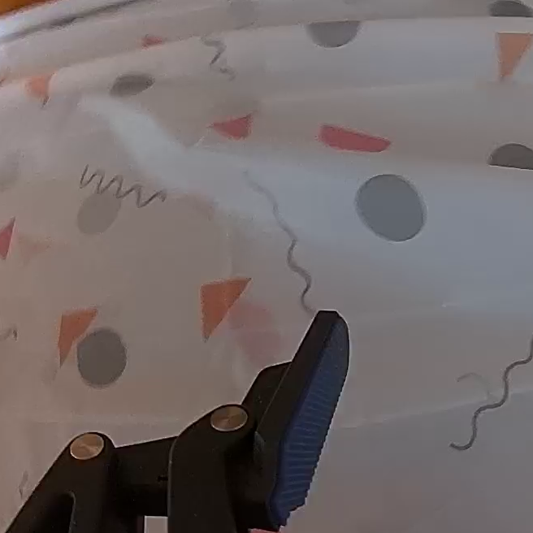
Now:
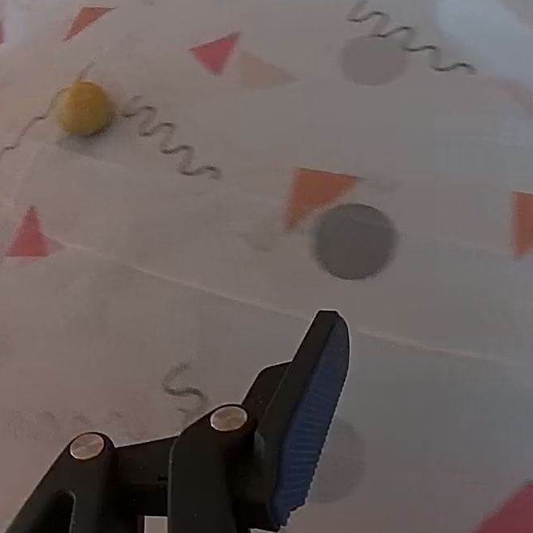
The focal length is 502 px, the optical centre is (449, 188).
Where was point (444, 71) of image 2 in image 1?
[145, 204]
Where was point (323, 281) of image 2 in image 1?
[88, 392]
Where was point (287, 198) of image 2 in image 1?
[58, 338]
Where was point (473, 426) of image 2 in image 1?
hidden
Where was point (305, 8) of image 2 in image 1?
[51, 185]
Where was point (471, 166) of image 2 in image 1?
[168, 275]
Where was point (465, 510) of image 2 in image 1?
out of view
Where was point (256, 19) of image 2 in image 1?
[22, 205]
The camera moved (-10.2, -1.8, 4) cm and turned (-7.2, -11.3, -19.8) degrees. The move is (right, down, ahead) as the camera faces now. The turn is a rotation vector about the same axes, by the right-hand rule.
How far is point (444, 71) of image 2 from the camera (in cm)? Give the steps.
Match in image 1: (145, 204)
Lens distortion: too large to triangulate
Depth by eye: about 21.8 cm
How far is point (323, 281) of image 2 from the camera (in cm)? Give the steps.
Match in image 1: (88, 392)
Lens distortion: too large to triangulate
Depth by eye: about 17.1 cm
